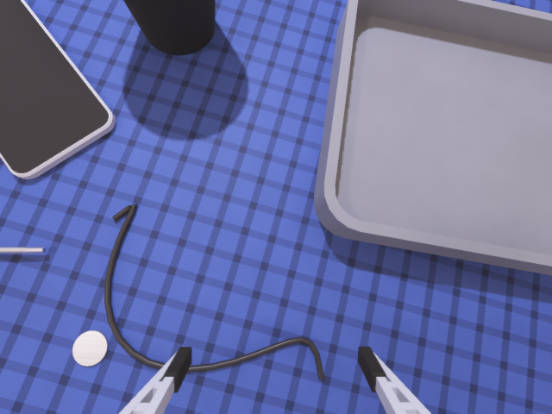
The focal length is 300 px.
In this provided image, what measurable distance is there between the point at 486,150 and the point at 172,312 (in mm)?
268

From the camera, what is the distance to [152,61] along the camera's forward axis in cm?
24.1

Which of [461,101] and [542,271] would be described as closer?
[542,271]

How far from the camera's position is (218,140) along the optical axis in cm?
23.0

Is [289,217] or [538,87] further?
[538,87]

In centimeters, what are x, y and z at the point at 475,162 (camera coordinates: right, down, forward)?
(15.8, -3.5, 24.1)

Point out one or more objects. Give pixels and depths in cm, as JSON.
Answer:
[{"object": "coin", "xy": [90, 348], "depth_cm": 18.9}, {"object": "phone", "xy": [42, 97], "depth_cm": 21.8}, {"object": "tray", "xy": [441, 131], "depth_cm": 24.5}]

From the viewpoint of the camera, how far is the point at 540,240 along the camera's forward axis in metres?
0.231

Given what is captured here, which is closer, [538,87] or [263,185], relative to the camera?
[263,185]

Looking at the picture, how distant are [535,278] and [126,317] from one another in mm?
292

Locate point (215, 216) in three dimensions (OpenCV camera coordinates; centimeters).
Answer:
(-4.3, 0.6, 21.7)

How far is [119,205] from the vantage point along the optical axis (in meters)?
0.213

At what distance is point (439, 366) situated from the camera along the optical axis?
0.206m

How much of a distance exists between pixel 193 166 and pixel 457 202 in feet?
0.660

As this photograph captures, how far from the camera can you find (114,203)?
0.213 metres

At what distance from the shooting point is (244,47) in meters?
0.251

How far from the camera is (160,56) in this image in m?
0.243

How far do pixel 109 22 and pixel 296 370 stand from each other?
0.981 ft
